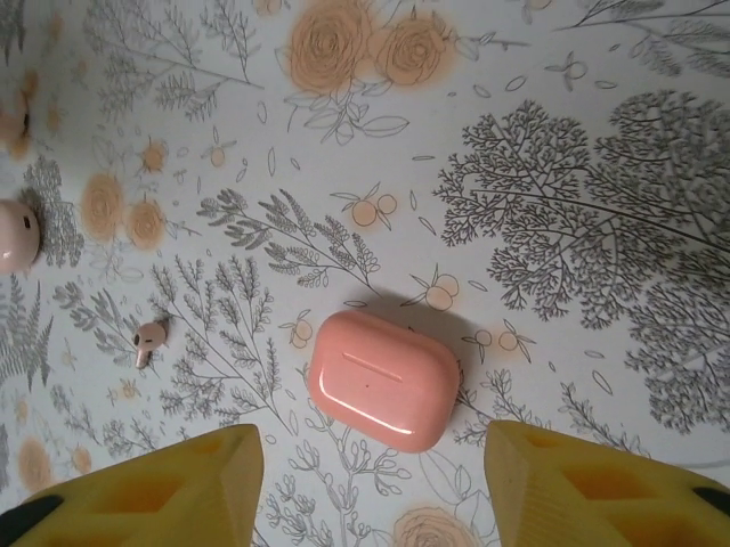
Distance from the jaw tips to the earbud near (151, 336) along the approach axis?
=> Around 13.1 centimeters.
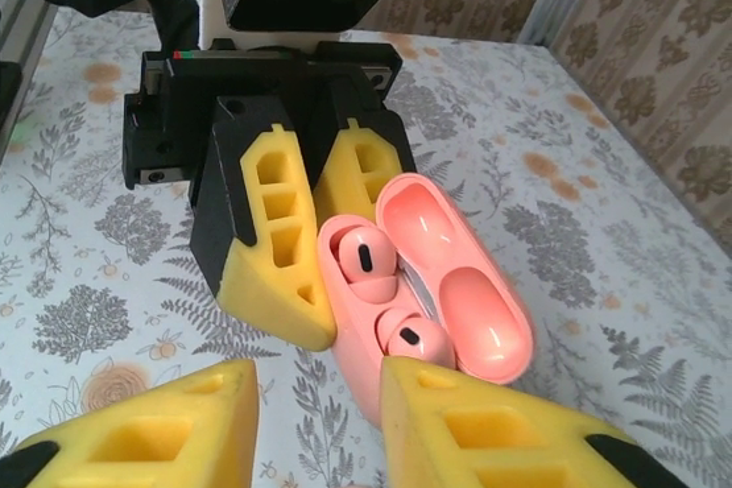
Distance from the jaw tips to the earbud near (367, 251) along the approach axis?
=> Around 4.5 centimeters.
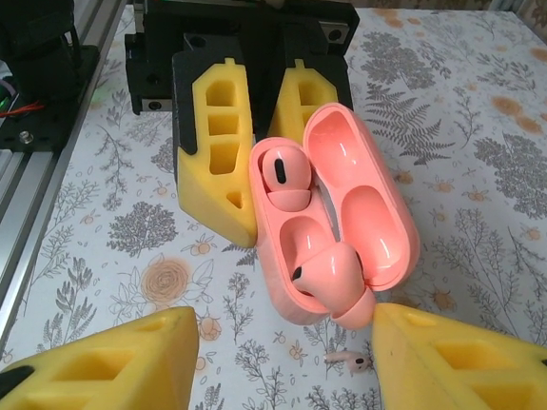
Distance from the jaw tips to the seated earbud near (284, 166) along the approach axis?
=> Around 3.4 centimeters.
